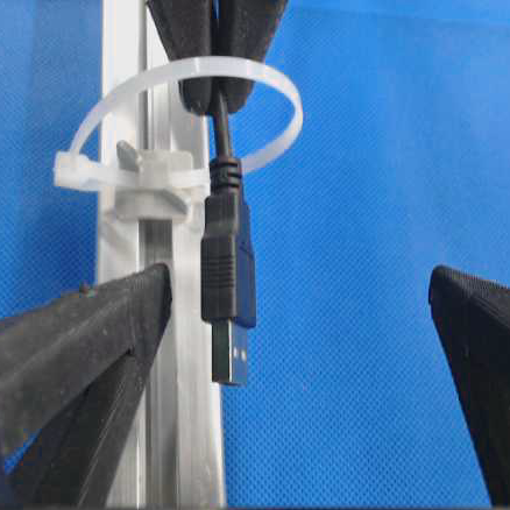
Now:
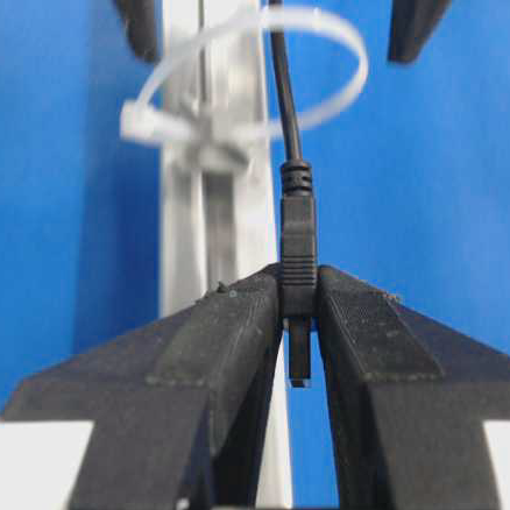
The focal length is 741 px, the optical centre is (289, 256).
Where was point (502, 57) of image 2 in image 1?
[452, 94]
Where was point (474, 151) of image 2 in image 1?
[423, 190]
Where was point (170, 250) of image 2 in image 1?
hidden
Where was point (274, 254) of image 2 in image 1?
hidden
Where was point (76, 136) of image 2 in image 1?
[18, 182]
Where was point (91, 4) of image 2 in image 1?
[37, 46]
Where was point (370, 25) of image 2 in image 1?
[320, 63]
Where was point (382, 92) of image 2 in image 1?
[331, 131]
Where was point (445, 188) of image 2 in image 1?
[393, 227]
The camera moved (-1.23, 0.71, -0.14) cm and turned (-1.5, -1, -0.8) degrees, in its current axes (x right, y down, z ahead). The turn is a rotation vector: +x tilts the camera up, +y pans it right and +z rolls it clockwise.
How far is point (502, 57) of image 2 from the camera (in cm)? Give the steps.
Match in image 1: (452, 94)
Lens distortion: small
Corrected for the turn = (452, 94) rotated by (1.5, 1, 0.8) degrees = (469, 75)
Shift in x = 469 - 502 = -33 px
Pixels from centre = 469 - 289 = 180 px
Depth = (focal length * move right - pixels from centre * move ahead) / shift = (741 * (-1.23) - 180 * (-0.14)) / (-33) = (-911.43 - (-25.2)) / (-33) = -886.23 / (-33) = 26.9 cm
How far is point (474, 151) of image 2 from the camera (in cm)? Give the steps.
Match in image 1: (423, 190)
Lens distortion: small
Corrected for the turn = (423, 190) rotated by (1.5, 1, 0.8) degrees = (438, 172)
Shift in x = 438 - 474 = -36 px
Pixels from centre = 438 - 289 = 149 px
Depth = (focal length * move right - pixels from centre * move ahead) / shift = (741 * (-1.23) - 149 * (-0.14)) / (-36) = (-911.43 - (-20.86)) / (-36) = -890.57 / (-36) = 24.7 cm
